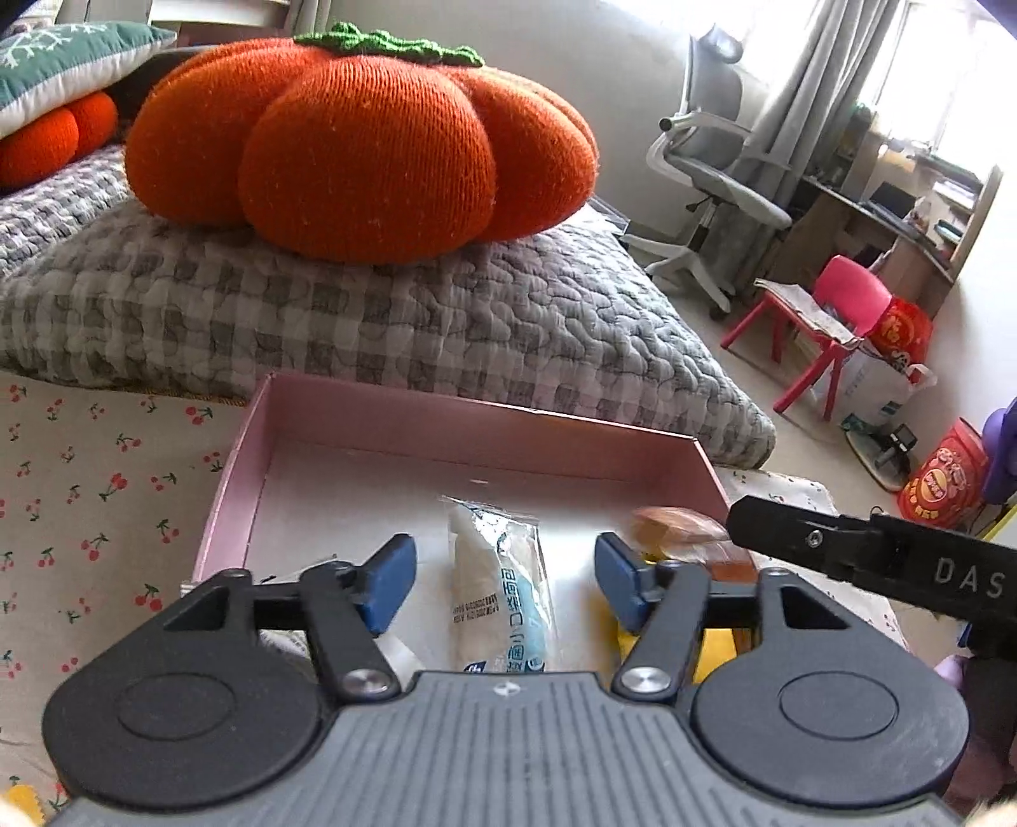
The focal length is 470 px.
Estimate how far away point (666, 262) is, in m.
1.652
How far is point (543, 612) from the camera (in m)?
0.188
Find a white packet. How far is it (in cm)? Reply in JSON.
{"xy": [503, 618], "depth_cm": 18.1}
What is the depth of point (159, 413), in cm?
22.0
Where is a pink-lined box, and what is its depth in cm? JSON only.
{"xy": [334, 466], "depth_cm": 23.7}
